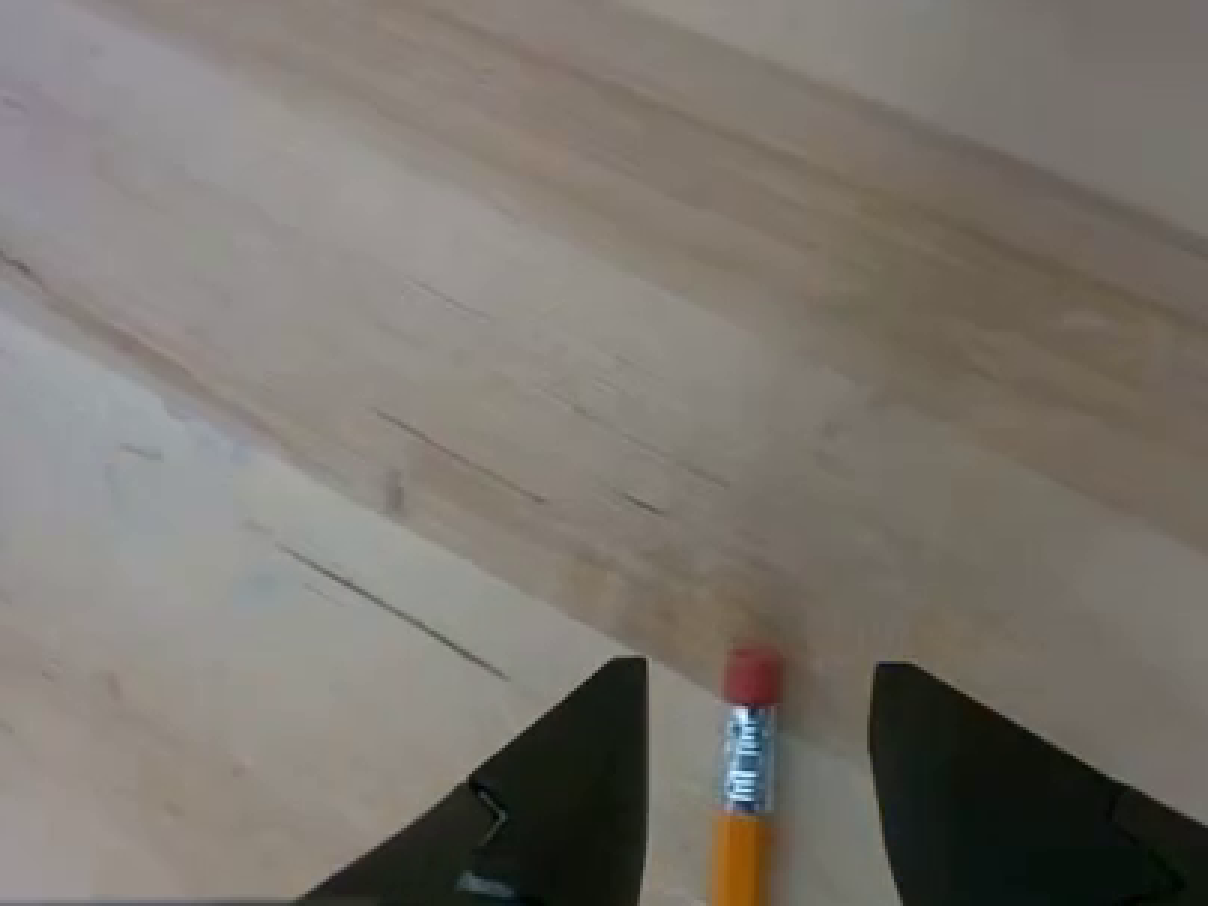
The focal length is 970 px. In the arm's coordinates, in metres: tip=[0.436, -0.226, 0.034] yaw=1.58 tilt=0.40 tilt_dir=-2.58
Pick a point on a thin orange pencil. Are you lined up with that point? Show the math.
Thin orange pencil: pixel (755, 671)
Spot straight below the gripper: (782, 673)
Gap right in the image ≈ -0.004 m
Gap up in the image ≈ 0.000 m
Image right, in the arm's axes = (cos(yaw), sin(yaw)) = (cos(1.58), sin(1.58)) = (-0.009, 1.000)
Image up, in the arm's axes = (-sin(yaw), cos(yaw)) = (-1.000, -0.009)
Move = gap right * image right + gap up * image up = -0.004 * (-0.009, 1.000) + 0.000 * (-1.000, -0.009) = (0.000, -0.004) m
Target = tip + move = (0.436, -0.226) + (0.000, -0.004) = (0.436, -0.230) m
Distance to move = sqrt(0.000^2 + (-0.004)^2) = 0.004 m
Lined up (within 0.02 m)? 0.004 < 0.02, so yes
